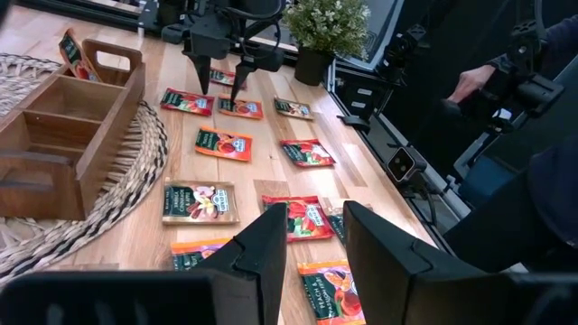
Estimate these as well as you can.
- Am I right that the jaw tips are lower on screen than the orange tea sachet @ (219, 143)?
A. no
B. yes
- B
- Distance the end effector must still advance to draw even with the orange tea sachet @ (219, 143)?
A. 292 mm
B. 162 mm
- A
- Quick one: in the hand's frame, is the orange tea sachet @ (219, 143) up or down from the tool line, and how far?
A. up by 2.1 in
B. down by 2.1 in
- B
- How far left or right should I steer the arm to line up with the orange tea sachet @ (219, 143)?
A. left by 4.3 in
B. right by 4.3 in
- A
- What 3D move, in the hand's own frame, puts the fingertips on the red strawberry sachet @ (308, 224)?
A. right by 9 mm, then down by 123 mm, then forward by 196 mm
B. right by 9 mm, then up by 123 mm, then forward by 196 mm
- A
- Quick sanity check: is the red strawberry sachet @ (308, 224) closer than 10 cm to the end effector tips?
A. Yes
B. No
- B
